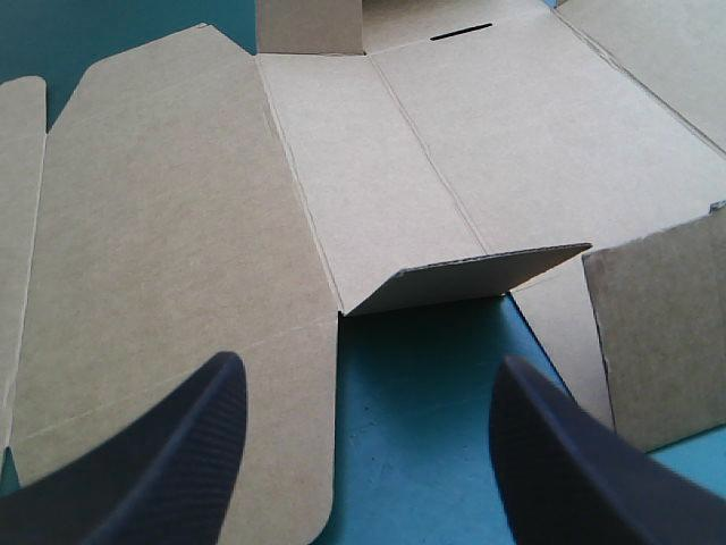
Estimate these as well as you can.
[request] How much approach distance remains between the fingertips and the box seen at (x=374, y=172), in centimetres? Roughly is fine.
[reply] 29
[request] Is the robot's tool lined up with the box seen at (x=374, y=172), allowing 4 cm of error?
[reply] yes
